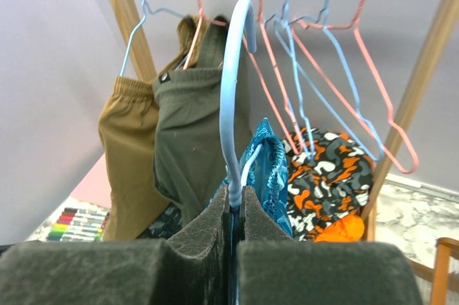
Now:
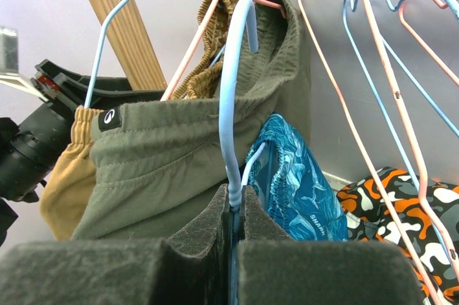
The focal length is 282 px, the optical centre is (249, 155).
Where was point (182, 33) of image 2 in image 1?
[153, 39]
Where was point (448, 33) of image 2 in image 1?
[316, 41]
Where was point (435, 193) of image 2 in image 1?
[325, 136]
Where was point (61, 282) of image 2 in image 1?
on the gripper
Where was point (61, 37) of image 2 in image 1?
[59, 41]
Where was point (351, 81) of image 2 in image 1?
[271, 70]
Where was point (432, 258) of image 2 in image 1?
[321, 168]
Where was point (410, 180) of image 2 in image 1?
[313, 131]
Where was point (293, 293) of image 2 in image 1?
on the gripper
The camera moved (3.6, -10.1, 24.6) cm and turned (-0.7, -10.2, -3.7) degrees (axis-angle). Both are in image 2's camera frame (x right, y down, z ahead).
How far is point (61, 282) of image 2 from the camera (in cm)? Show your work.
Same point in image 1: it moves with the camera, so can't triangulate
Depth by eye ≈ 3.1 cm
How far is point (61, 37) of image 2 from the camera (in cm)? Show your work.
Same point in image 1: (59, 41)
Lens distortion: small
Without the rotation = (59, 41) rotated by (0.7, 10.2, 3.7) degrees = (131, 38)
Disparity in x = 131 − 61 = 70 px
Pixels from centre = 131 − 249 = -118 px
Depth = (focal length × move right − pixels from centre × move ahead) / disparity = (282 × 3.6 − (-118) × 24.6) / 70 = (1015.2 − (-2902.8)) / 70 = 3918 / 70 = 56.0 cm
